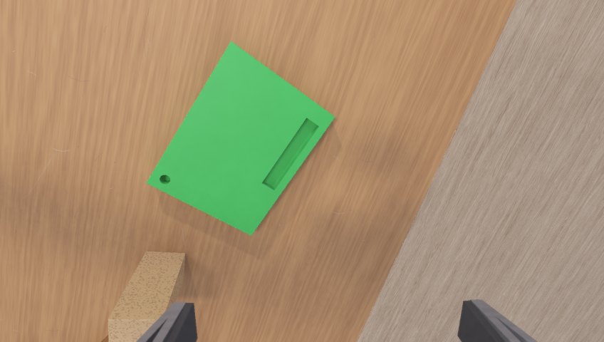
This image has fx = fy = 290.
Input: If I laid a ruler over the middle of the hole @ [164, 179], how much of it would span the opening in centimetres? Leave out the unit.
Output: 0.9
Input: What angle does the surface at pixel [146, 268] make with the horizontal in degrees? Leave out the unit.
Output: 90
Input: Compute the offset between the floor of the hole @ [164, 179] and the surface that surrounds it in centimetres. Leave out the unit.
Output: 0.9
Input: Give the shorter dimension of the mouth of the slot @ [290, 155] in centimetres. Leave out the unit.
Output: 1.4
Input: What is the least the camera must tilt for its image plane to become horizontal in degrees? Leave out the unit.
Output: 21
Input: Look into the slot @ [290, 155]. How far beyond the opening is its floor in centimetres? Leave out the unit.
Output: 0.8
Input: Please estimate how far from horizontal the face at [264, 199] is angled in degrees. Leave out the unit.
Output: 0
